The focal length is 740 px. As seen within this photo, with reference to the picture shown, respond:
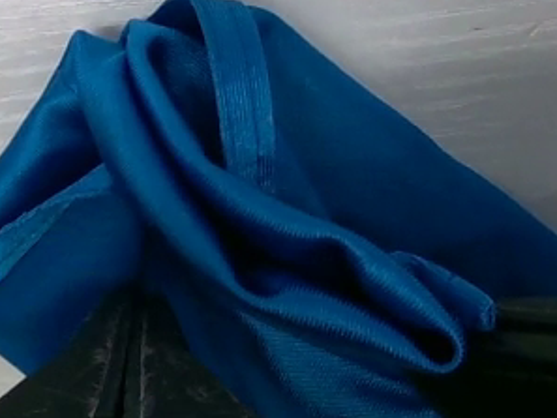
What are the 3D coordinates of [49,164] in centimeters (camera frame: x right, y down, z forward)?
(-4.5, -0.9, 13.9)

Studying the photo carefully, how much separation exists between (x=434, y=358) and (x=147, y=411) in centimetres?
5.2

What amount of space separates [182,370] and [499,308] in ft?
0.17

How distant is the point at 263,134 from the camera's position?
0.425 ft

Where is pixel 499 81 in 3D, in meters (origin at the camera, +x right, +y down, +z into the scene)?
(0.042, -0.025, 0.152)

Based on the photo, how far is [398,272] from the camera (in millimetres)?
120

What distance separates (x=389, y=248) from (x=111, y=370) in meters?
0.07

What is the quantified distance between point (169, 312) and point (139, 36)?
50mm

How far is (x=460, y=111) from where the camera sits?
153 millimetres

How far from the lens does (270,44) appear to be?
0.14 metres

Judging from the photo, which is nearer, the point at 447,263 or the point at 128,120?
the point at 128,120

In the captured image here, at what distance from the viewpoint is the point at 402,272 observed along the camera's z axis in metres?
0.12

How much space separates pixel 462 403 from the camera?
11.9 cm

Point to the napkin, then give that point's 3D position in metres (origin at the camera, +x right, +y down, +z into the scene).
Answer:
(310, 233), at (0.005, 0.004, 0.121)

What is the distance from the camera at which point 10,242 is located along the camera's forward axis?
14.0 cm

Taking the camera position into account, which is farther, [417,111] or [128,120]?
[417,111]

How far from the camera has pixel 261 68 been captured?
0.13m
